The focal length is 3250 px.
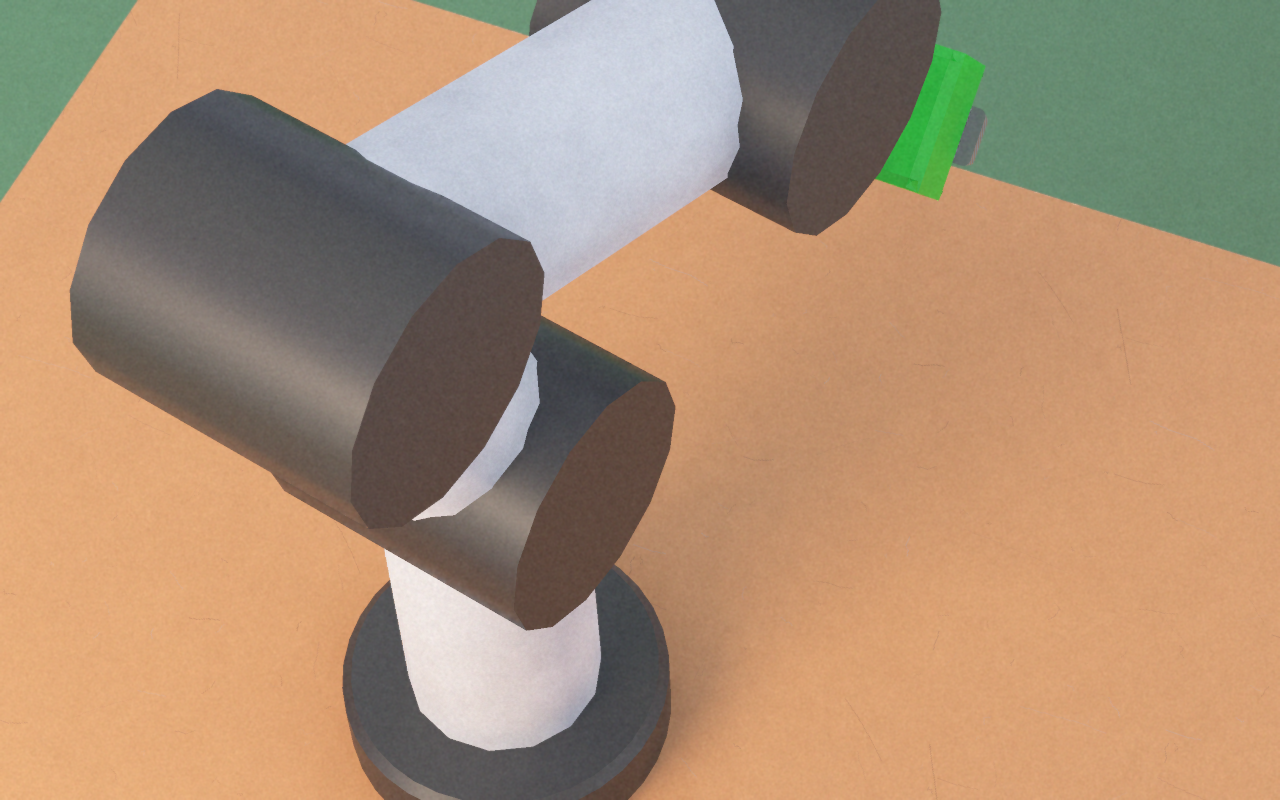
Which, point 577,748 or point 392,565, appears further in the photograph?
point 577,748

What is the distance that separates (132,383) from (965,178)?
56.5cm

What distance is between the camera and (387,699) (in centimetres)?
128.8

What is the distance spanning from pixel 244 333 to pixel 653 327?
0.49m

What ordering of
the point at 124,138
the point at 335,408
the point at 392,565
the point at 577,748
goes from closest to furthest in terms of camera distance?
the point at 335,408 < the point at 392,565 < the point at 577,748 < the point at 124,138

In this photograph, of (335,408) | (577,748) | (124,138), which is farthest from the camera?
(124,138)

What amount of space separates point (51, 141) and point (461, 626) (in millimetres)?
421

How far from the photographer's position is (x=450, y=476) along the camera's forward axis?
40.15 inches

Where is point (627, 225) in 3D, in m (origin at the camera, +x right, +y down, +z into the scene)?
(-0.004, -0.057, 1.060)

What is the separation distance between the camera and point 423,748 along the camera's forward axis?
50.18 inches

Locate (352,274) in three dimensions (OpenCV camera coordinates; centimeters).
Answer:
(-8.4, -3.7, 95.1)

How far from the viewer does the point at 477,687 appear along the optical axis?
123.2cm

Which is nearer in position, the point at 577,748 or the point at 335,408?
the point at 335,408

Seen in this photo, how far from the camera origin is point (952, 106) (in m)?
1.26

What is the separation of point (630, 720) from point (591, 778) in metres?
0.03

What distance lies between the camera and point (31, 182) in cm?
148.9

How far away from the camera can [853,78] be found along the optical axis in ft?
3.59

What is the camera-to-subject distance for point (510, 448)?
1094mm

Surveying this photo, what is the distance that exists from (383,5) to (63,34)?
88.4 centimetres

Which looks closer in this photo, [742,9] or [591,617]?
[742,9]

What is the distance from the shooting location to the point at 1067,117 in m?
2.29

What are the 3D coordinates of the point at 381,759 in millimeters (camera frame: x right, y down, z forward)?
(-101, 141, 1274)

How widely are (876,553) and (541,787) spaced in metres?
0.19
